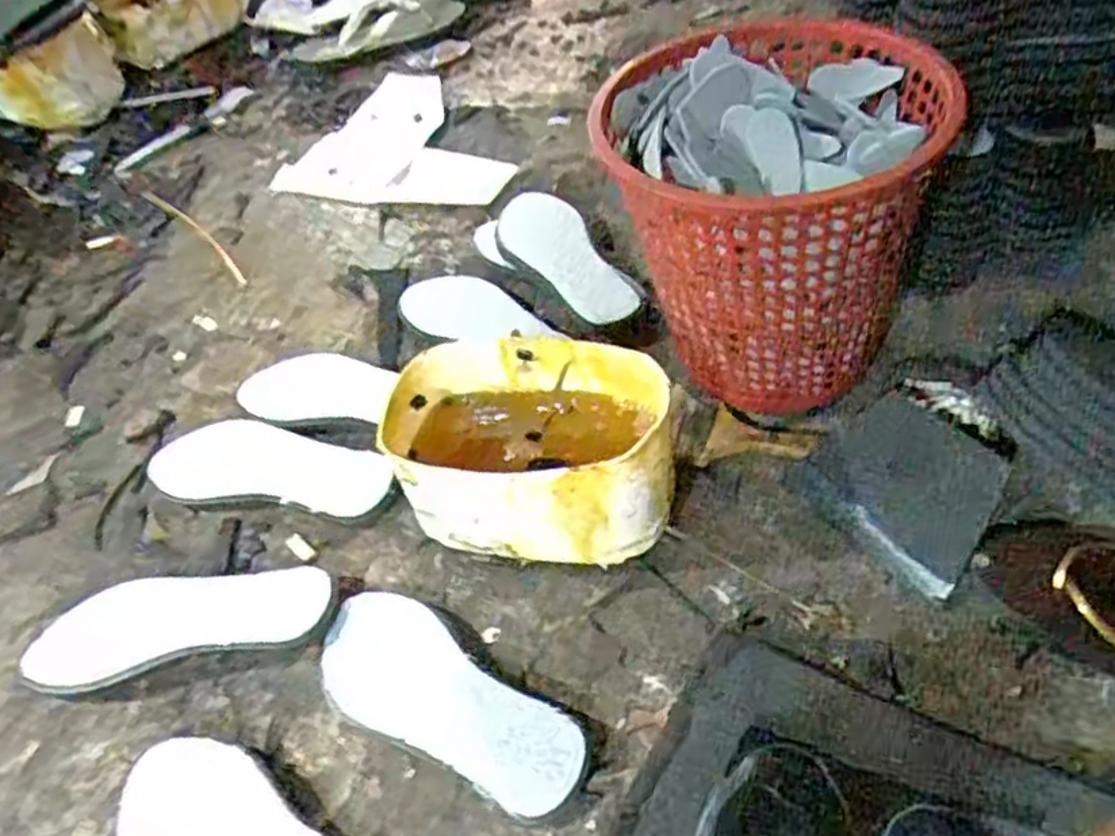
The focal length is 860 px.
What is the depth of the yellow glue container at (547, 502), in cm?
65.1
